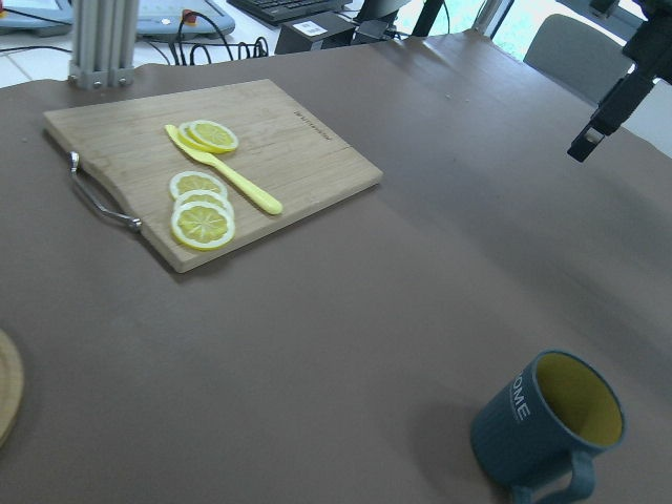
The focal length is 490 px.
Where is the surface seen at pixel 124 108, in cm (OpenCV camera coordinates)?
(-24.3, -16.7, 55.8)

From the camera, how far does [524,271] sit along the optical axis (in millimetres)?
652

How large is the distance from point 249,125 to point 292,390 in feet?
1.20

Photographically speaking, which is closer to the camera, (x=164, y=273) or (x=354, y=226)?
(x=164, y=273)

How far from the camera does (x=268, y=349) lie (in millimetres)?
421

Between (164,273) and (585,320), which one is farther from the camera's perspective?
(585,320)

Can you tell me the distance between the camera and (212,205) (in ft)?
1.58

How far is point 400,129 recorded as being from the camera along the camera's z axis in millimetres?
819

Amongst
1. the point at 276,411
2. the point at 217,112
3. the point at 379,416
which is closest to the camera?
the point at 276,411

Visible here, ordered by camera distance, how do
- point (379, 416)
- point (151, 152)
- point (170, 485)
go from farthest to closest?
point (151, 152), point (379, 416), point (170, 485)

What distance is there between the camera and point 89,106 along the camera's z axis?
0.54 m

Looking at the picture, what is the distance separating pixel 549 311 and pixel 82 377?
0.52 m

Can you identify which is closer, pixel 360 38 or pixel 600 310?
pixel 600 310

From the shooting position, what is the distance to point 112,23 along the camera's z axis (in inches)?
21.38

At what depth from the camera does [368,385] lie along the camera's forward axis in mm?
432

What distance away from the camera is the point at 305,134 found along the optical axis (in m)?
0.66

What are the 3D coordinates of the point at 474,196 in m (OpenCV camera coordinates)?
(0.211, -0.089, 0.749)

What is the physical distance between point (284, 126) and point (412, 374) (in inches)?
14.80

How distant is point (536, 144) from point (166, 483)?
3.058 feet

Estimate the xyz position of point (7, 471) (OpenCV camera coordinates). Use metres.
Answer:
(-0.198, 0.131, 0.293)

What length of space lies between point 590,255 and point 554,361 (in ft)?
1.34

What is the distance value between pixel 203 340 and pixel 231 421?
7.4 centimetres

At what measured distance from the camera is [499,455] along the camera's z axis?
395mm
